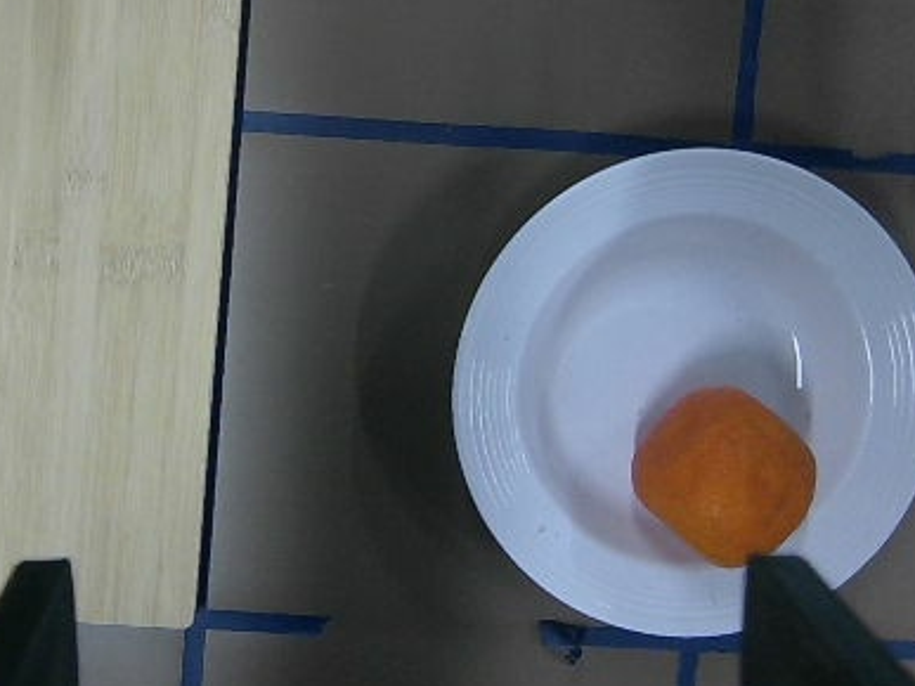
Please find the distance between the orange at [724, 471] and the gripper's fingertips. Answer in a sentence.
Distance is 13.6 inches.
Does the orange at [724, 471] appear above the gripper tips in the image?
Yes.
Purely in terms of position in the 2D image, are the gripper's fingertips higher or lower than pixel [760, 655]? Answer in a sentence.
In the 2D image, the gripper's fingertips appear higher than pixel [760, 655].
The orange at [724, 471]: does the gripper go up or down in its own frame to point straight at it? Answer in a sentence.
Move the gripper down.
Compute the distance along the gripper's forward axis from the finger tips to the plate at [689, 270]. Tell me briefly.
Approx. 14.0 inches.
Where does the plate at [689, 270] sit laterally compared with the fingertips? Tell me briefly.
Roughly 6.3 inches right.
